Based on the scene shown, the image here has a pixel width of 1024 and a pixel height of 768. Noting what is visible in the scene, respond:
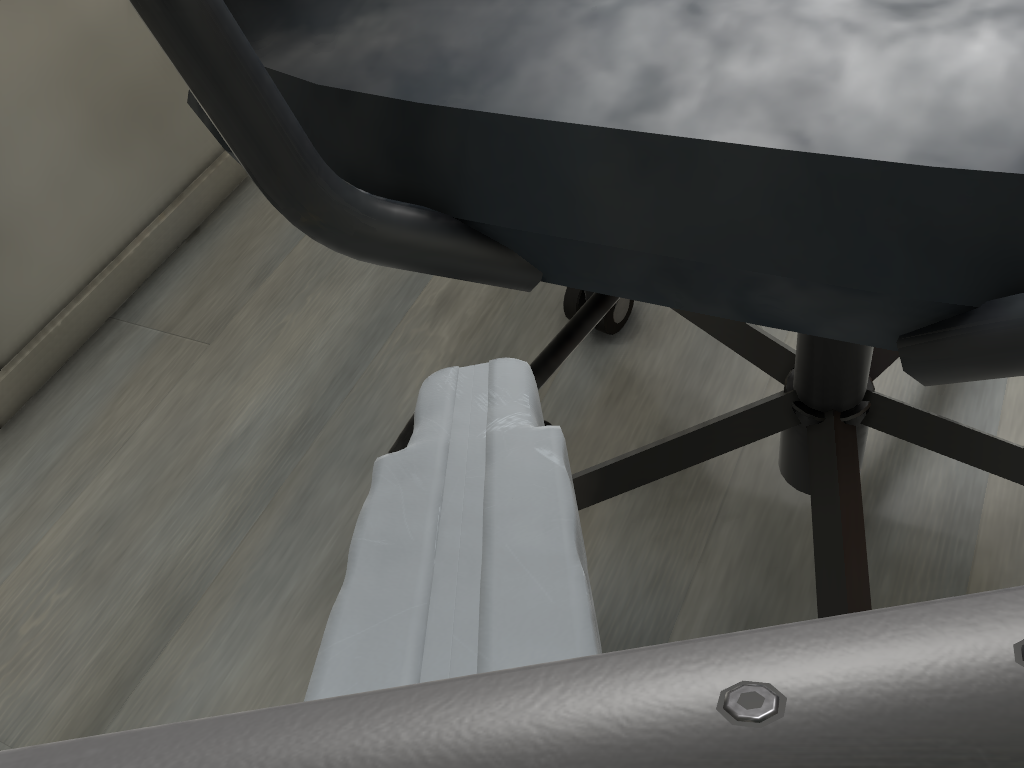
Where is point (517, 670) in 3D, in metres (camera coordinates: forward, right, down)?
(0.074, 0.000, 0.023)

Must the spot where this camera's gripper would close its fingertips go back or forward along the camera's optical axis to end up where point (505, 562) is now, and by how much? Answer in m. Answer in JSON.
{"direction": "back", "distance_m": 0.076}

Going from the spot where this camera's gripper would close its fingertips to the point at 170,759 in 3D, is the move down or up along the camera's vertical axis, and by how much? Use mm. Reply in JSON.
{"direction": "down", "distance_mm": 22}

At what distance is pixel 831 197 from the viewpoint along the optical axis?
0.252 m

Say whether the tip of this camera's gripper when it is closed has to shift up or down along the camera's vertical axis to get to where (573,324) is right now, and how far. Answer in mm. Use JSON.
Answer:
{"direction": "up", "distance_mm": 32}

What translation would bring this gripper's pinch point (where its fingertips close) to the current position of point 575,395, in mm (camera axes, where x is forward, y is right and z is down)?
(710, 65, 4)

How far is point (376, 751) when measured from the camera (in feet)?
0.225

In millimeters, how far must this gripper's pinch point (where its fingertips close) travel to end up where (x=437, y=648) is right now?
90

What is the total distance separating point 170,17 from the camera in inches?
9.56

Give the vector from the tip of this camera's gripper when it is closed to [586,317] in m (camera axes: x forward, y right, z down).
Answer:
(0.214, 0.037, -0.035)

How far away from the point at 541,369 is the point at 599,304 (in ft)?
0.132

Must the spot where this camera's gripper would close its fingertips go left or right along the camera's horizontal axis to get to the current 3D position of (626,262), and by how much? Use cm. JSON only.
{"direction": "right", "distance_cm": 4.0}

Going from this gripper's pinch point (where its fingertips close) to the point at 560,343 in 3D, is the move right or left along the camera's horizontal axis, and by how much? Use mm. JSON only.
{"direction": "right", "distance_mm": 25}

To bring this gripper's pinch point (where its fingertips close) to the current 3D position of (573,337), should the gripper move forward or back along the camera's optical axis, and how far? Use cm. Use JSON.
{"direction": "forward", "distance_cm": 21.0}

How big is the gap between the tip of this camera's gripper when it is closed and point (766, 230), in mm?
119

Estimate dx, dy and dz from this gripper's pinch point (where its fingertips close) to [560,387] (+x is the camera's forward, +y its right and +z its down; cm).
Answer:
(72.0, 5.1, -0.4)

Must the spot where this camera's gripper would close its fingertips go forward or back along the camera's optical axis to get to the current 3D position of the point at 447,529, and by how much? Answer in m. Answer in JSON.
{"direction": "back", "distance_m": 0.064}

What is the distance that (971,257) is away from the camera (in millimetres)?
242
